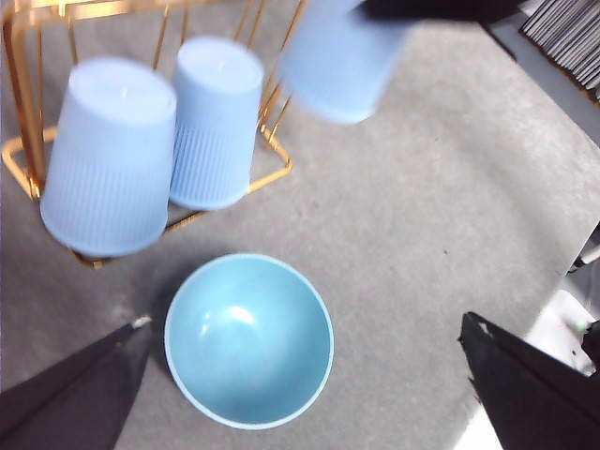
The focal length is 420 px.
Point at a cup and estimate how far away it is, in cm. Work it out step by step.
Position in the image: (105, 199)
Endpoints: (94, 255), (136, 63)
Size in pixels = √((136 - 94)² + (255 - 63)²) = 197 px
True size ≈ 12.7 cm
Distance = focal length × true size / size in pixels = 420 × 12.7 / 197 = 27.1 cm
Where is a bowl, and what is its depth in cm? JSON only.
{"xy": [248, 333], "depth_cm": 34.0}
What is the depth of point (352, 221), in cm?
46.3
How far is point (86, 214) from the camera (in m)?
0.266
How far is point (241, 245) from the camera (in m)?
0.392
